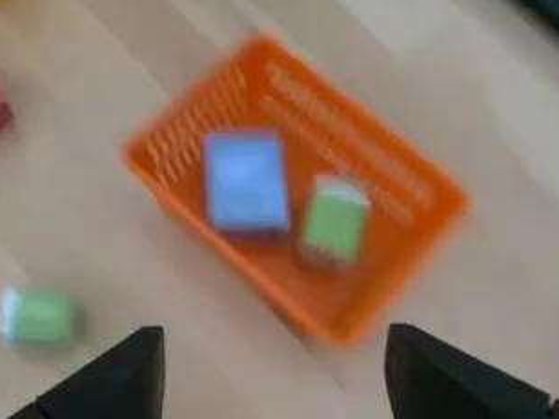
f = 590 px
Let me check the distance from the spot at pixel (70, 124) to the spot at pixel (139, 31).
(A) 1.5 inches (B) 1.0 inches (C) 2.2 inches (D) 3.2 inches

(D) 3.2 inches

Calculate the distance from the spot at pixel (128, 217) to the spot at pixel (556, 328).
(A) 20.9 inches (B) 10.2 inches (C) 5.0 inches

(B) 10.2 inches

Estimate the camera's range to the spot at pixel (70, 124).
(A) 9.3 inches (B) 6.1 inches (C) 14.3 inches

(C) 14.3 inches

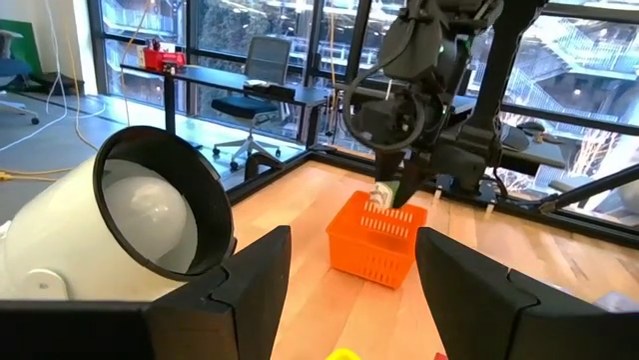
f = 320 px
Let me check the distance from the spot at pixel (272, 285) to the spot at pixel (224, 85).
(A) 56.9 inches (B) 220.5 inches (C) 89.4 inches (D) 140.4 inches

(C) 89.4 inches

Calculate the distance from the spot at pixel (511, 247) to the spot at pixel (580, 267).
(A) 9.0 inches (B) 1.9 inches (C) 4.1 inches (D) 0.9 inches

(C) 4.1 inches

Estimate the camera's range to the spot at pixel (224, 85).
(A) 397.4 inches (B) 84.7 inches (C) 183.5 inches (D) 39.1 inches

(B) 84.7 inches

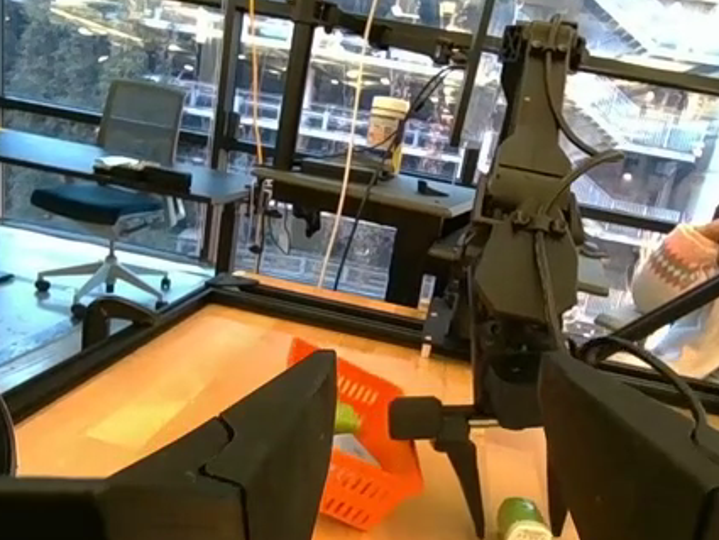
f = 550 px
Let me check the distance from the spot at pixel (53, 298) to the spot at pixel (383, 476).
(A) 80.4 inches (B) 115.4 inches (C) 56.0 inches (D) 39.0 inches

(B) 115.4 inches

Calculate the distance from the spot at pixel (550, 158) to the spot at pixel (543, 280).
(A) 6.5 inches (B) 13.1 inches (C) 4.6 inches (D) 9.2 inches

(C) 4.6 inches

Estimate the camera's range to the spot at pixel (680, 203).
(A) 248.2 inches (B) 65.9 inches (C) 127.9 inches

(C) 127.9 inches

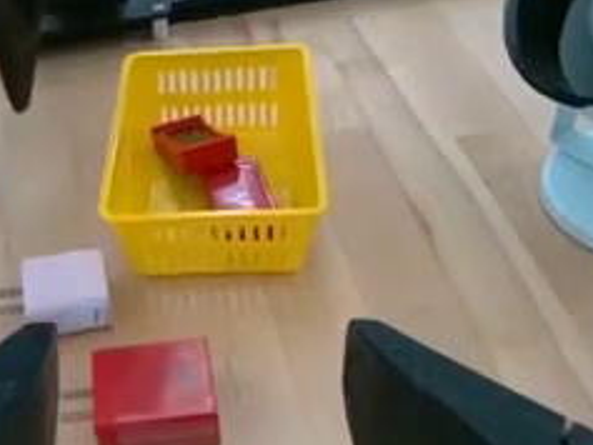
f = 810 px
Let me check the distance from the spot at pixel (76, 71) to the spot at pixel (356, 278).
(A) 11.1 inches (B) 18.6 inches

(A) 11.1 inches

Calculate the distance from the spot at pixel (151, 21) to the spot at pixel (6, 393).
(A) 22.4 inches (B) 59.0 inches (C) 36.4 inches

(A) 22.4 inches

Estimate the camera's range to the spot at pixel (113, 166).
(A) 16.6 inches (B) 34.8 inches (C) 24.1 inches (D) 11.5 inches

(A) 16.6 inches

